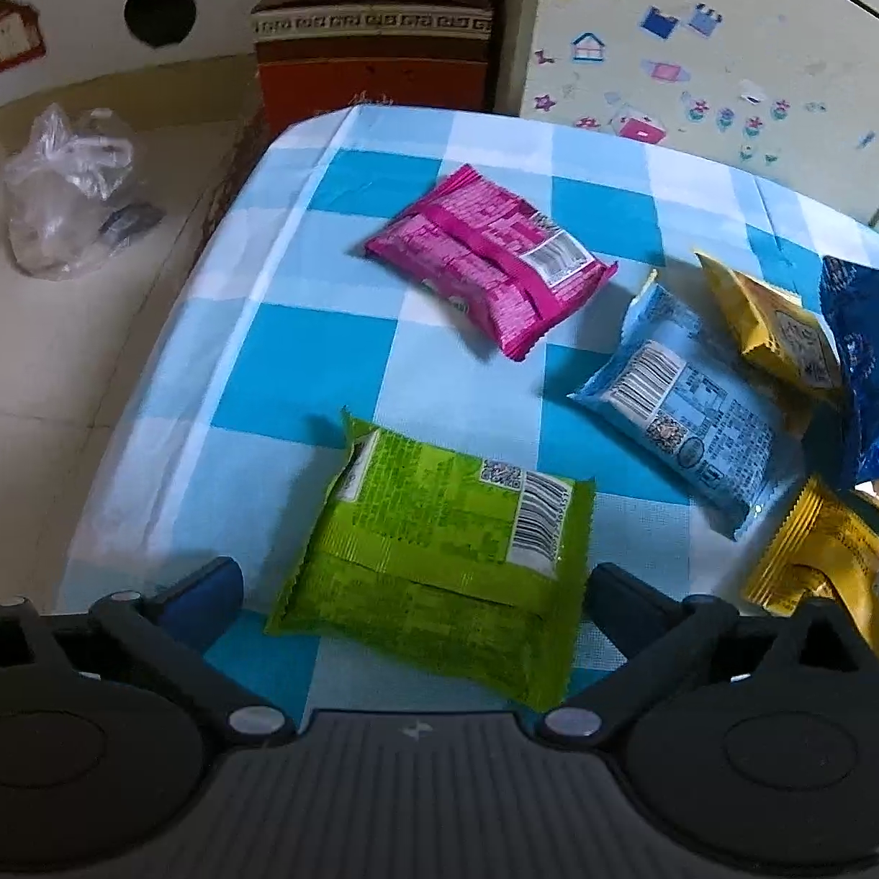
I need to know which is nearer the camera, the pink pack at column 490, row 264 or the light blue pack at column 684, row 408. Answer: The light blue pack
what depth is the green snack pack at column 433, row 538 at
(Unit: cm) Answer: ~14.2 cm
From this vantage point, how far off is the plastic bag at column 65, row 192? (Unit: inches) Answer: ~18.3 in
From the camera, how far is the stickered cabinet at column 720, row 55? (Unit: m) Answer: ~0.191 m
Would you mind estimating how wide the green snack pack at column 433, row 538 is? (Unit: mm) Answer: ~76 mm
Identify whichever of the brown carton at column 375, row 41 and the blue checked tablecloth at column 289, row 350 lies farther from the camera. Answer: The brown carton
